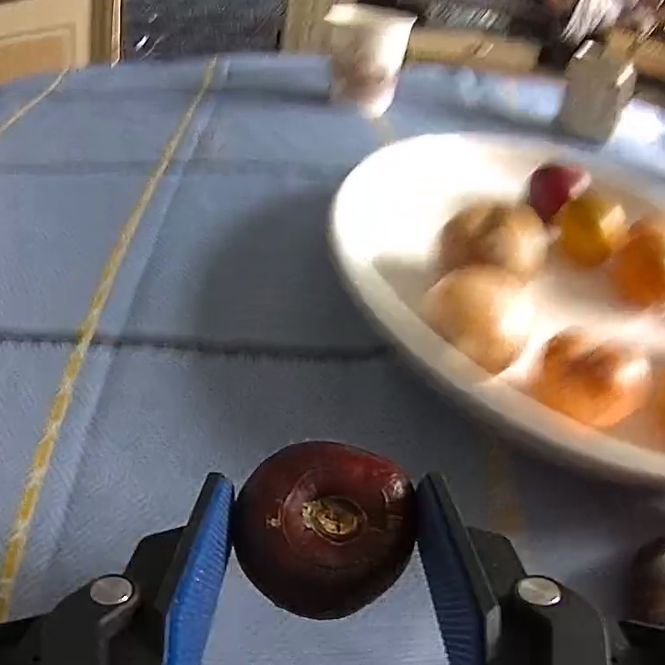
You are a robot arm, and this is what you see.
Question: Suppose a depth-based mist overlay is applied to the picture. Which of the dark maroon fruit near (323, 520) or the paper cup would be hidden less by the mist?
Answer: the dark maroon fruit

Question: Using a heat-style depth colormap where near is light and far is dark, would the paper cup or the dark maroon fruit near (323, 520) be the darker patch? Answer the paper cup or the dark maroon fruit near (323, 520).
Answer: the paper cup

